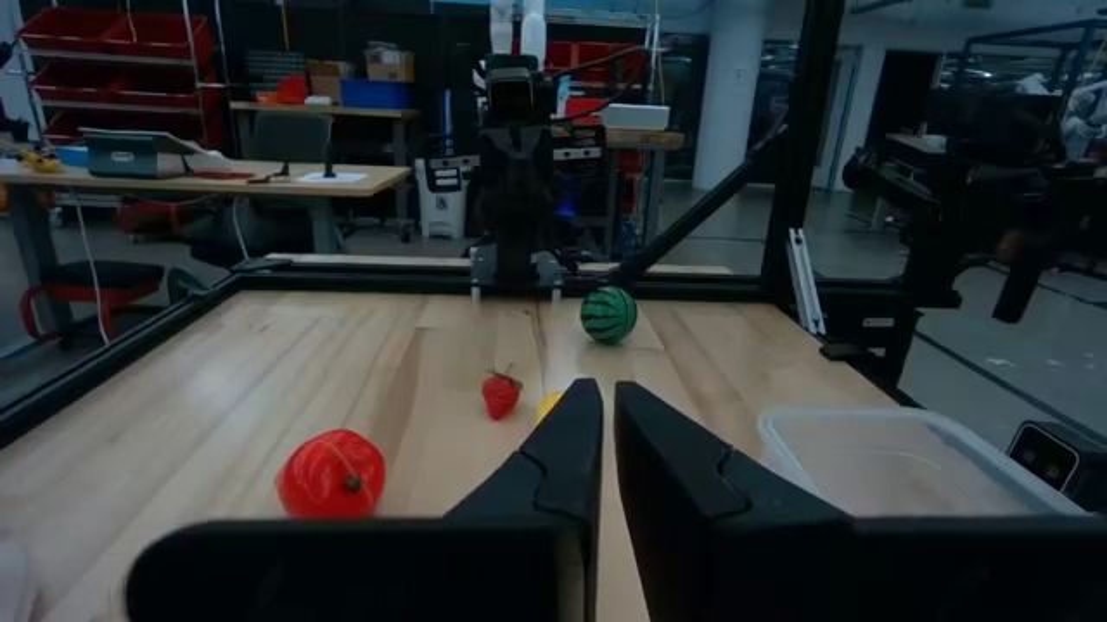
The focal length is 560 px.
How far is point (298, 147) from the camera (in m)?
2.509
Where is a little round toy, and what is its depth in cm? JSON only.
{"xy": [609, 310], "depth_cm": 60.6}
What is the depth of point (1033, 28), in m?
4.059
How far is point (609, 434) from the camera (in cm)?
45.2
